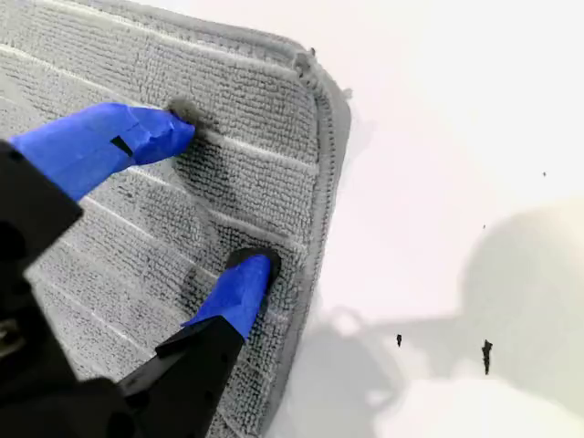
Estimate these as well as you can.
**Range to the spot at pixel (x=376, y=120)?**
Looking through the camera, the spot at pixel (x=376, y=120) is about 108mm away.

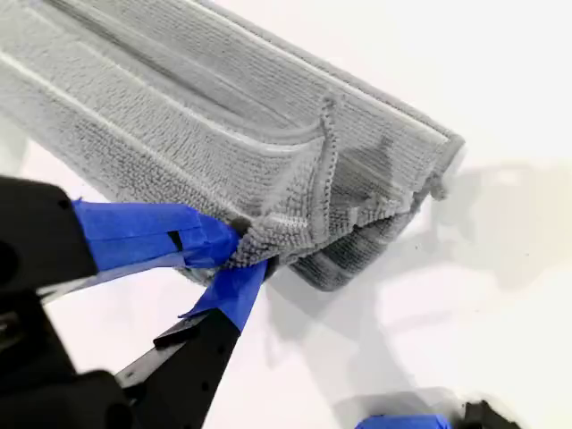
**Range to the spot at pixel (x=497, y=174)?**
Looking through the camera, the spot at pixel (x=497, y=174) is about 168mm away.

